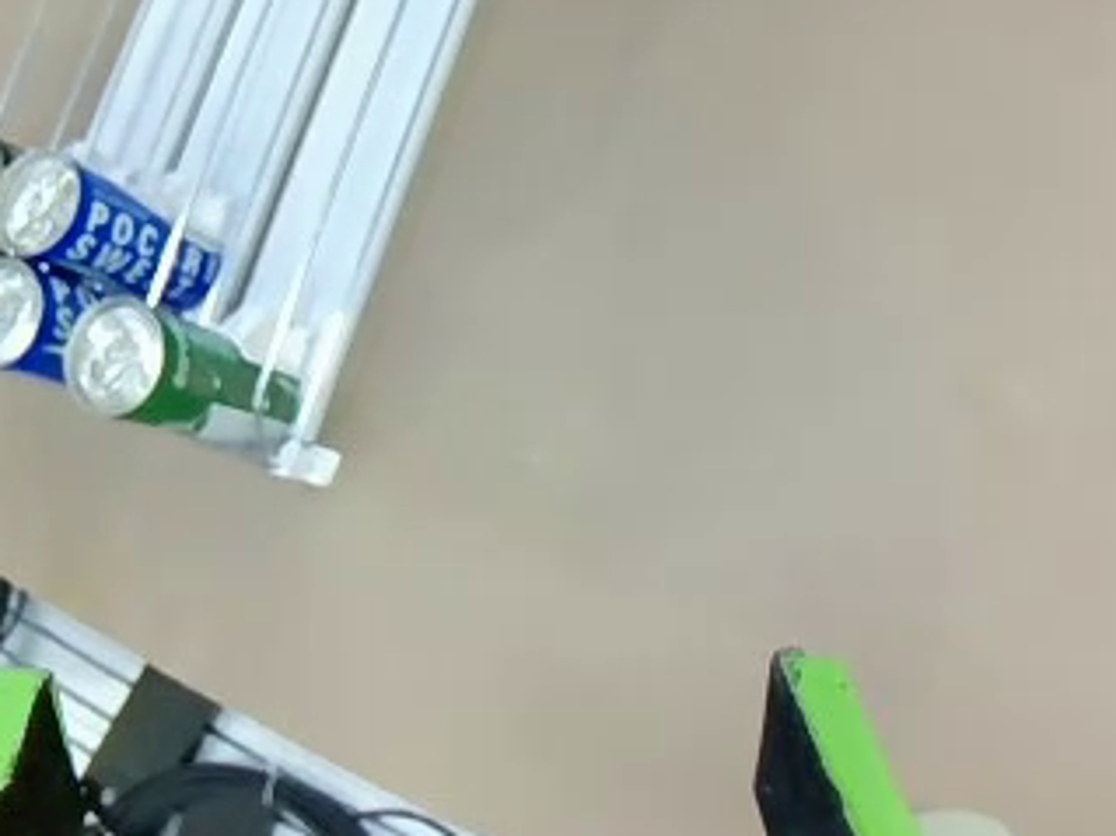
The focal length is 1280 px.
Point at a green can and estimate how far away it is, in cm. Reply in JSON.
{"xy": [148, 365], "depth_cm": 53.0}
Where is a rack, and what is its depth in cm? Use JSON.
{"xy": [267, 103], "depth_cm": 69.9}
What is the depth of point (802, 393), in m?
0.564
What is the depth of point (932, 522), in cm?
53.1
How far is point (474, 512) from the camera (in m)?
0.611
